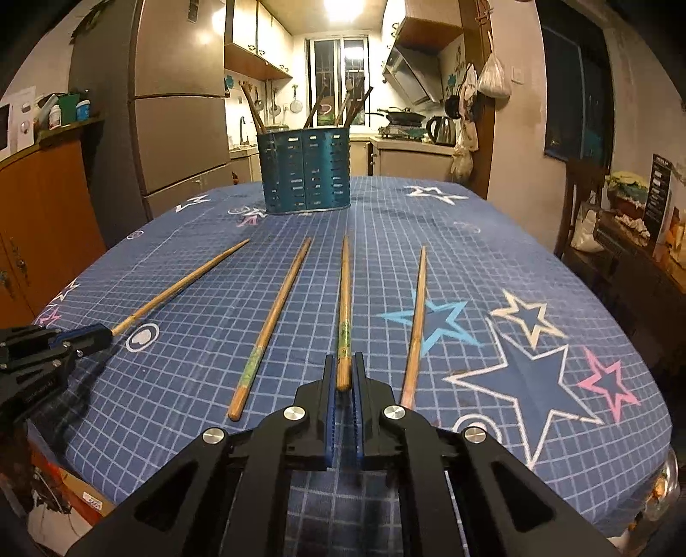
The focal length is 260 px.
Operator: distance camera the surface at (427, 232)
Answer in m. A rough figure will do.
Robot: 0.33 m.
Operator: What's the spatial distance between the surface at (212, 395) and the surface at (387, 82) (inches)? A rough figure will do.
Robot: 141 in.
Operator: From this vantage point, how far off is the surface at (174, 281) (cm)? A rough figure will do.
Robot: 25 cm.
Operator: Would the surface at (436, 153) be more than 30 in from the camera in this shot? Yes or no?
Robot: Yes.
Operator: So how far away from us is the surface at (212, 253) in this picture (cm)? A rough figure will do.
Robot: 31 cm.
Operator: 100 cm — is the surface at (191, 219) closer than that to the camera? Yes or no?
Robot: Yes.
